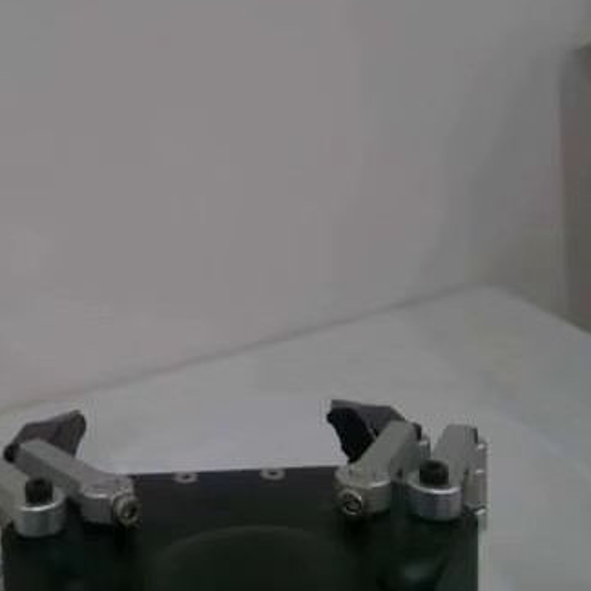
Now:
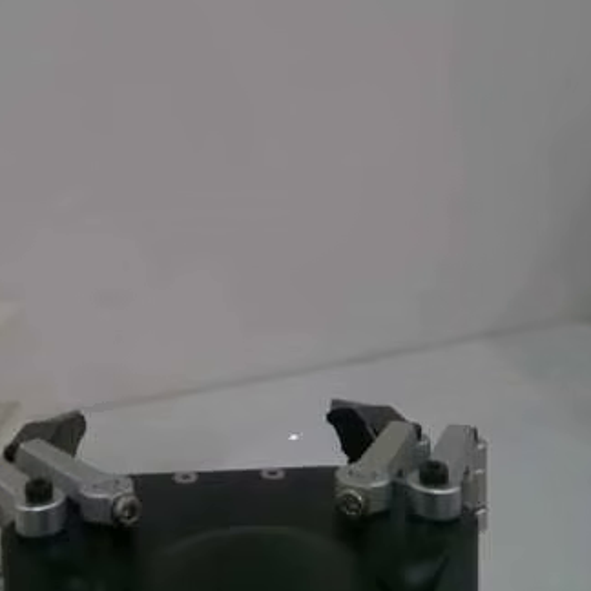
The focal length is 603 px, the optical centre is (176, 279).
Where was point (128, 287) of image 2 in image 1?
[31, 277]
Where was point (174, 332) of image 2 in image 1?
[83, 322]
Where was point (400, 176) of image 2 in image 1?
[300, 146]
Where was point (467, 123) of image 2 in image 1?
[363, 89]
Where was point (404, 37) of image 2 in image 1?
[293, 3]
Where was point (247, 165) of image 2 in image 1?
[143, 142]
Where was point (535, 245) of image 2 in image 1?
[439, 211]
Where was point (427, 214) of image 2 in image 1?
[330, 184]
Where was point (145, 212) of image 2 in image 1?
[42, 197]
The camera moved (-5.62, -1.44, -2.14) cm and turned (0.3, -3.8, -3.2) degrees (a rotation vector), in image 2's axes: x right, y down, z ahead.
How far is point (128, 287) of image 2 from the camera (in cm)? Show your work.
In image 1: (31, 277)
Lens distortion: small
Without the rotation = (31, 277) rotated by (-0.3, 3.8, 3.2) degrees = (73, 273)
Parallax in x = 73 - 128 = -55 px
Pixels from centre = 73 - 176 = -103 px
Depth = (focal length * move right - pixels from centre * move ahead) / parallax = (603 * (-5.62) - (-103) * (-2.14)) / (-55) = (-3388.86 - 220.42) / (-55) = -3609.28 / (-55) = 65.6 cm
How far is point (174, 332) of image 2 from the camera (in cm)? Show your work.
In image 1: (83, 322)
Lens distortion: small
Without the rotation = (83, 322) rotated by (-0.3, 3.8, 3.2) degrees = (121, 321)
Parallax in x = 121 - 174 = -53 px
Pixels from centre = 121 - 176 = -55 px
Depth = (focal length * move right - pixels from centre * move ahead) / parallax = (603 * (-5.62) - (-55) * (-2.14)) / (-53) = (-3388.86 - 117.7) / (-53) = -3506.56 / (-53) = 66.2 cm
